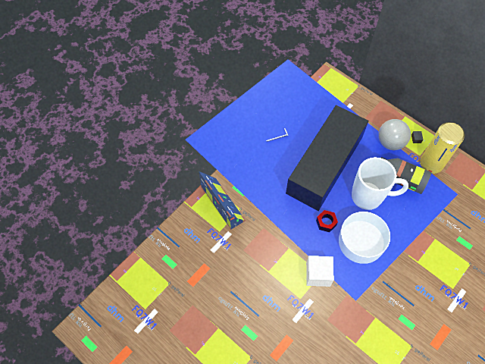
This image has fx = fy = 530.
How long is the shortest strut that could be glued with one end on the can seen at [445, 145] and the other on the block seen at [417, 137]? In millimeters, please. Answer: 30 mm.
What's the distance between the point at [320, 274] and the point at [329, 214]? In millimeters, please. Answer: 144 mm.
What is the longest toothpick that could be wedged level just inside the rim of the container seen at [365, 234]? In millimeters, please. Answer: 95 mm.
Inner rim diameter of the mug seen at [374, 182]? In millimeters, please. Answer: 69 mm.
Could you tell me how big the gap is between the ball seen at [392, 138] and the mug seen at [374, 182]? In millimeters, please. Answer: 79 mm.
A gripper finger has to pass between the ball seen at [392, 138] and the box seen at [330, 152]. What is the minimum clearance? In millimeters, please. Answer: 30 mm.
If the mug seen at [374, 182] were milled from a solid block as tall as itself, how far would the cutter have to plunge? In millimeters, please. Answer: 98 mm.
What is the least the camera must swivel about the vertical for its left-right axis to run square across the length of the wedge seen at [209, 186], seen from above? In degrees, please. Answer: 33°.
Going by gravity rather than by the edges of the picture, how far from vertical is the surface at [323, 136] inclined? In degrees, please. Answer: 90°.
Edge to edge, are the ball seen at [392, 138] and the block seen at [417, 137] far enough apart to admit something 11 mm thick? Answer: Yep.
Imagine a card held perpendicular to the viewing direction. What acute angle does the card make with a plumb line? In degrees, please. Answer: 63°.
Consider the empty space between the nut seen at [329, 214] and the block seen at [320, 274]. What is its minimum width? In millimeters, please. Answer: 69 mm.
